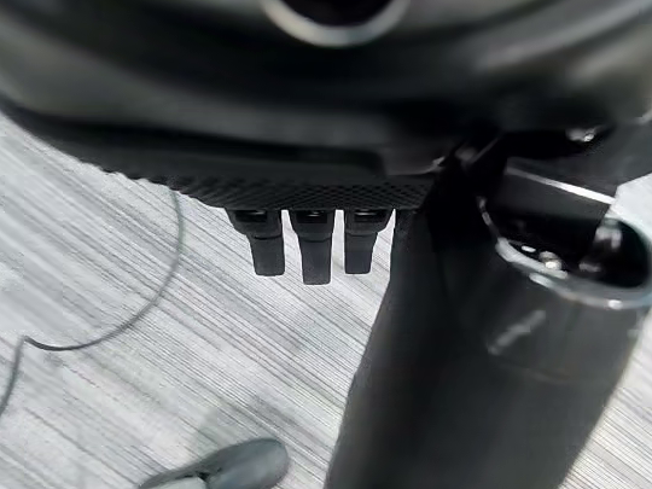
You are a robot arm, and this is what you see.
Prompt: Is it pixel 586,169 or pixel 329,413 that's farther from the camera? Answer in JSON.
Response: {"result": "pixel 329,413"}

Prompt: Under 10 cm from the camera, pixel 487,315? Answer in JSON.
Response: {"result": true}

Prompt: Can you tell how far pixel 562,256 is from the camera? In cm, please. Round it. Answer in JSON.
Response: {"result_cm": 7}

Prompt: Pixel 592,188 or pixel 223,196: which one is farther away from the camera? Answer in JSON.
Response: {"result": "pixel 223,196"}

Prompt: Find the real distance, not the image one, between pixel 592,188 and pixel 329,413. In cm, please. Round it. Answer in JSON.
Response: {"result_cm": 60}

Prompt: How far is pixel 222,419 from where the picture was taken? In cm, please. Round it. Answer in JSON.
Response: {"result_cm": 57}

